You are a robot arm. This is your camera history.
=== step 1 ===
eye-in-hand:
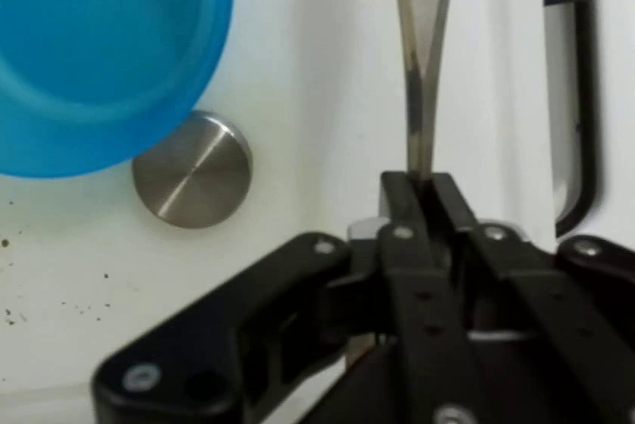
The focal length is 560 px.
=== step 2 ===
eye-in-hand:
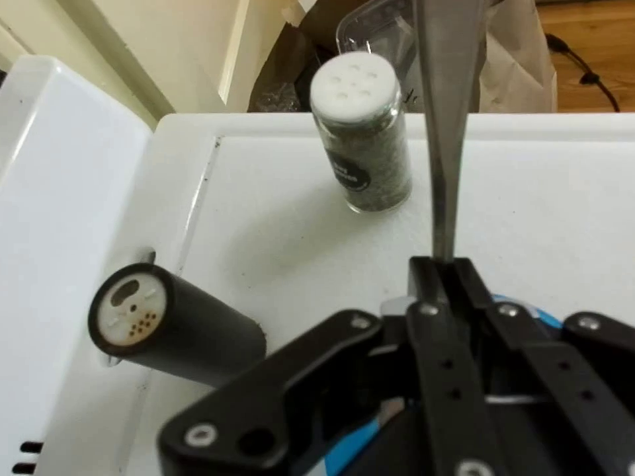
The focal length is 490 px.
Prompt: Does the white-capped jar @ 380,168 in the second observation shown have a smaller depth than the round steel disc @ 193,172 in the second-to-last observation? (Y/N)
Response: N.

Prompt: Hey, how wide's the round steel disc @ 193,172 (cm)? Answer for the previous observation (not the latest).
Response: 4.5 cm.

